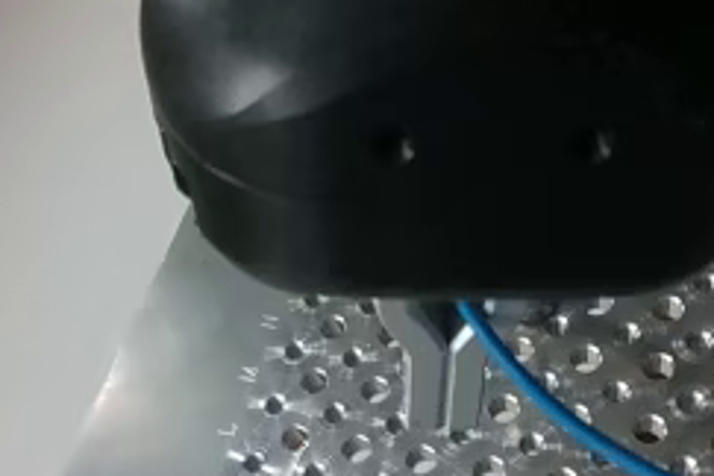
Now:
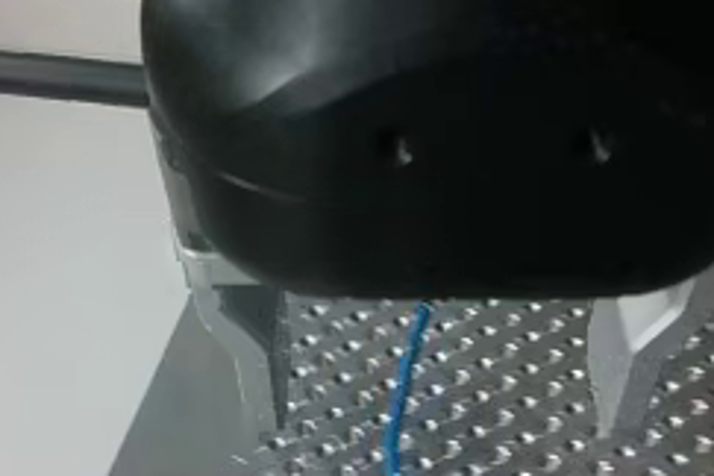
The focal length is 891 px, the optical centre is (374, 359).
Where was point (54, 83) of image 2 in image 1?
out of view
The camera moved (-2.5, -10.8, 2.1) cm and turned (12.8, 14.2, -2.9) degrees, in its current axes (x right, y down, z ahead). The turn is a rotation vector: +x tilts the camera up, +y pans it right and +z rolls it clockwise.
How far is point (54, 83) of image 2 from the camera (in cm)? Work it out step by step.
Same point in image 1: out of view, so can't triangulate
Depth by eye ~ 62.6 cm
